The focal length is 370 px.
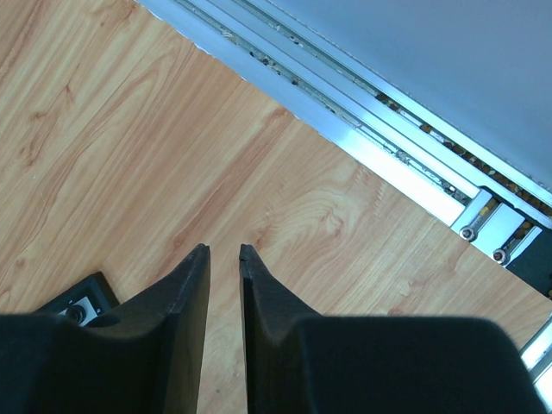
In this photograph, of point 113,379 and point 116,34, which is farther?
point 116,34

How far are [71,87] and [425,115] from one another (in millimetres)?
324

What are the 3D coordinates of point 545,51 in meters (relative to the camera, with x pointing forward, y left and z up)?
(0.209, -0.141, 0.082)

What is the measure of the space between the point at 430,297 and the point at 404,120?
15.5cm

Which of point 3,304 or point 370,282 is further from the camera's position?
point 3,304

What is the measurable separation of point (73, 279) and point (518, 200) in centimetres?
39.5

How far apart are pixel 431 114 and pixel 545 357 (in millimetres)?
211

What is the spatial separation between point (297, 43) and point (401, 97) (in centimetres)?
11.0

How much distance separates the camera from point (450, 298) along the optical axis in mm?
297

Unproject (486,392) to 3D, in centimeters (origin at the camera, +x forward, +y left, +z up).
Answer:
(3.1, -1.7, -1.5)

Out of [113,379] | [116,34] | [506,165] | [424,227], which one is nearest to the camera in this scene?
[113,379]

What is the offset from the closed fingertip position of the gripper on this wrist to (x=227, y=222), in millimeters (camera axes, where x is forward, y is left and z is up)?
(164, 21, 5)

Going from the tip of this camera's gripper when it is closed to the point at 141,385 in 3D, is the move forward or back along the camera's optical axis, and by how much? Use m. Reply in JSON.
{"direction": "back", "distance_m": 0.095}

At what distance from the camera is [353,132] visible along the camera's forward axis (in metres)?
0.32

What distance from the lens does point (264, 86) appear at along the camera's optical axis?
1.038 ft

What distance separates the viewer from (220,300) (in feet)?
1.03

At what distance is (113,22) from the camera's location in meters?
0.32

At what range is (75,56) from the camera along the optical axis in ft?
1.06

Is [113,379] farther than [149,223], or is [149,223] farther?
[149,223]

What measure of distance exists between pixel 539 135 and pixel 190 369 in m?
0.29

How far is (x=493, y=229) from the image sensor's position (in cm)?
31.5

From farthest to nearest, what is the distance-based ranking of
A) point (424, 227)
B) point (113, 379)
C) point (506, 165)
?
point (506, 165), point (424, 227), point (113, 379)

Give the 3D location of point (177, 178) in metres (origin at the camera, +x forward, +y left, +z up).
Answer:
(0.315, 0.086, 0.025)

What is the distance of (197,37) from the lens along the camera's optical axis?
32.3 centimetres

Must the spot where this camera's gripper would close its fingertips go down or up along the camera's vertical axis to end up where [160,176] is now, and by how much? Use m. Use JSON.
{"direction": "up", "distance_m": 0.045}

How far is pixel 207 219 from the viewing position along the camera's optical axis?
313mm

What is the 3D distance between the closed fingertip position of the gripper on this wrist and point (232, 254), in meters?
0.17
